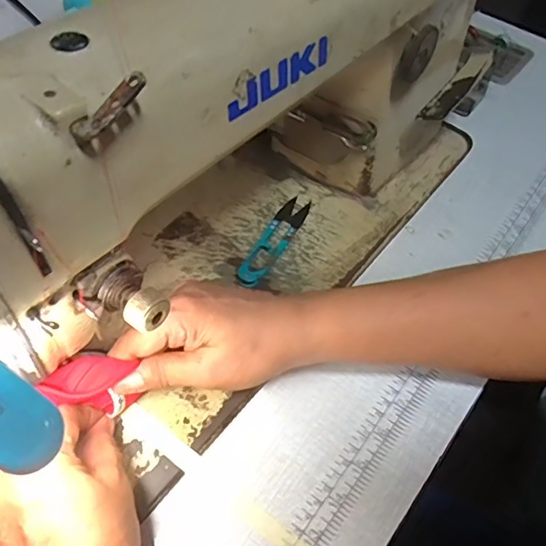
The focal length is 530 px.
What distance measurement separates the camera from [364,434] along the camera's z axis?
1.107ft

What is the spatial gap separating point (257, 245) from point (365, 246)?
88 millimetres

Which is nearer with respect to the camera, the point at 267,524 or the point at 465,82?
the point at 267,524

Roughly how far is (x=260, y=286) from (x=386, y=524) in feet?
0.60

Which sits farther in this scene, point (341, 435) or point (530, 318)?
point (341, 435)

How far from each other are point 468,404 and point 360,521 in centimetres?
10.8

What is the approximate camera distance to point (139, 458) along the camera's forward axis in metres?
0.32

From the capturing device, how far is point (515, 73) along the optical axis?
575mm

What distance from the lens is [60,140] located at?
0.18 meters

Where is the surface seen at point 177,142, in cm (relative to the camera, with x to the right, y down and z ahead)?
(-4.1, -5.6, 22.5)

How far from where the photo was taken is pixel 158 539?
0.30m

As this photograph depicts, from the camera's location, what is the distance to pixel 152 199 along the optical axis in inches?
9.11

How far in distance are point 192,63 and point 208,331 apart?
15.3 centimetres

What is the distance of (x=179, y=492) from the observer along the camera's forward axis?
31.3cm

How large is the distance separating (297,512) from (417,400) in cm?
10.8

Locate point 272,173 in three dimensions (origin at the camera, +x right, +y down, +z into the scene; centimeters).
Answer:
(0.0, -8.9, 47.4)

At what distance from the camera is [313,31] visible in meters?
0.27

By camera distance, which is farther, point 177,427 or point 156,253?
point 156,253

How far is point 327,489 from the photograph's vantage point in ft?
1.04

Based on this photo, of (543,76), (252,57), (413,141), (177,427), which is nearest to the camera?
(252,57)

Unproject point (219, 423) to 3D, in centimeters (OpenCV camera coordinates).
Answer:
(-3.5, 9.7, 34.0)

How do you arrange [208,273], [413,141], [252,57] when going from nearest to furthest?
1. [252,57]
2. [208,273]
3. [413,141]

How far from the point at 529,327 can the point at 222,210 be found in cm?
25.1
